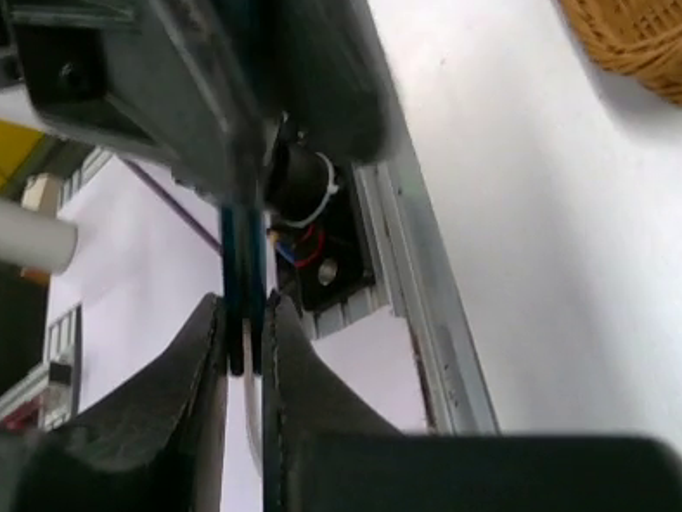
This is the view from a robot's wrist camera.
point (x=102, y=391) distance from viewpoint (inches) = 31
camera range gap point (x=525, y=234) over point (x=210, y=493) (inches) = 13
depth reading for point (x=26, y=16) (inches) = 5
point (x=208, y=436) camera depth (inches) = 3
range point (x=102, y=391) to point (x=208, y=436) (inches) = 30
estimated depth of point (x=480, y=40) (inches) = 20
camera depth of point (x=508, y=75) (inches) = 19
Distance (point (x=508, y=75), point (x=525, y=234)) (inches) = 5
